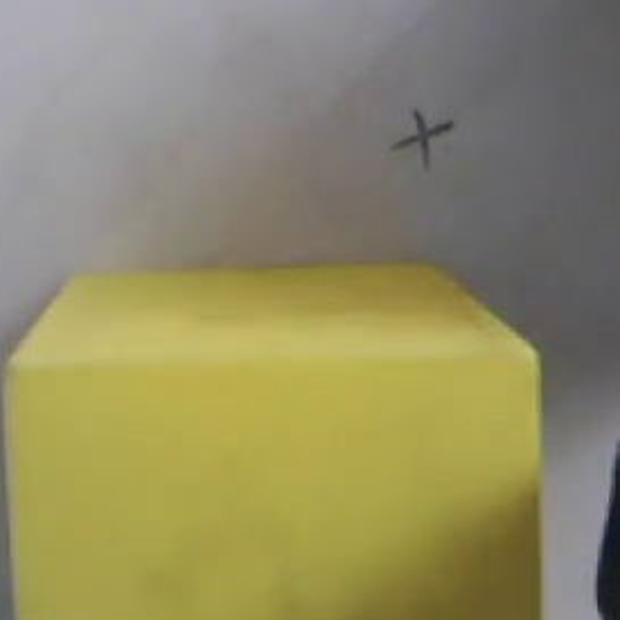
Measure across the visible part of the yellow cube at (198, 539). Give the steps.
Actual size ≈ 5.8 cm
Opposite edges: (15, 541), (538, 536)
Size in the image = √((538 - 15)² + (541 - 536)²) = 523 px
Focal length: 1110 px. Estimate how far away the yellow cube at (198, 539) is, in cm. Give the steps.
Depth = focal length × actual size / size in the image = 1110 × 5.8 / 523 = 12.3 cm
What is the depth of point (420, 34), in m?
0.178
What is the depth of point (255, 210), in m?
0.181
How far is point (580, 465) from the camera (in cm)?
18.5
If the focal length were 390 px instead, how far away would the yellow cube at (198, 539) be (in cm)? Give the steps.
Depth = focal length × actual size / size in the image = 390 × 5.8 / 523 = 4.3 cm
